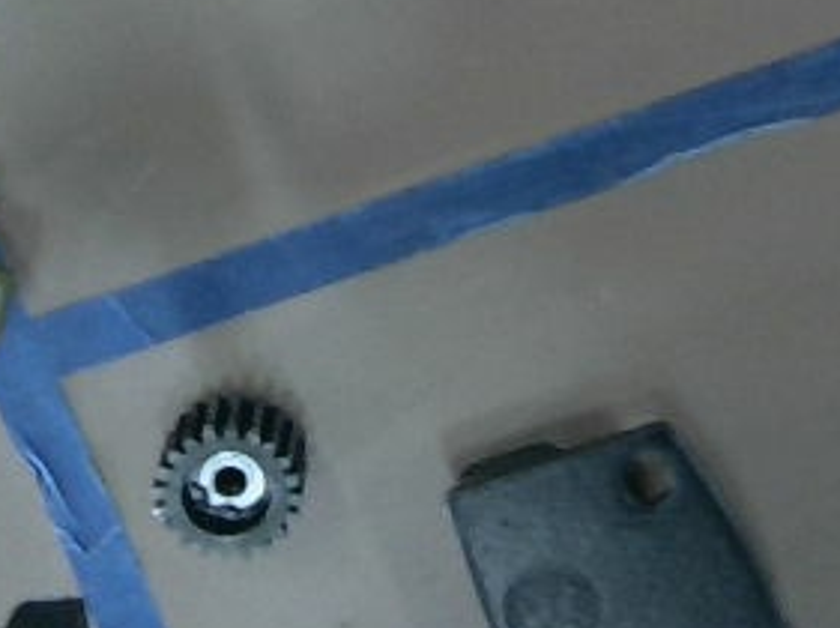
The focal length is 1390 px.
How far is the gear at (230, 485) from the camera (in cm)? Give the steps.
Physical span ≈ 2.2 cm
Opposite edges: (227, 544), (236, 395)
Span in the image = √((236 - 227)² + (544 - 395)²) = 149 px
Depth = focal length · physical span / span in the image = 1390 · 2.2 / 149 = 20.5 cm
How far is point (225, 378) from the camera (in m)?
0.205
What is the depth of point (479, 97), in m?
0.195
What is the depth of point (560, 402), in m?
0.206
